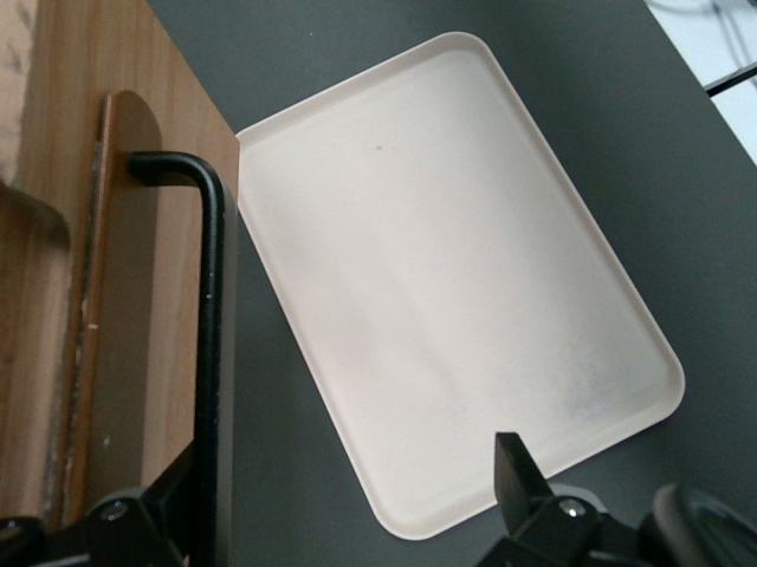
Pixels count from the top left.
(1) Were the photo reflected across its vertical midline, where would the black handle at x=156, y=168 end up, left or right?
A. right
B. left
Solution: A. right
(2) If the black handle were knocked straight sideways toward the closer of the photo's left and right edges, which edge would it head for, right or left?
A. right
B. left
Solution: B. left
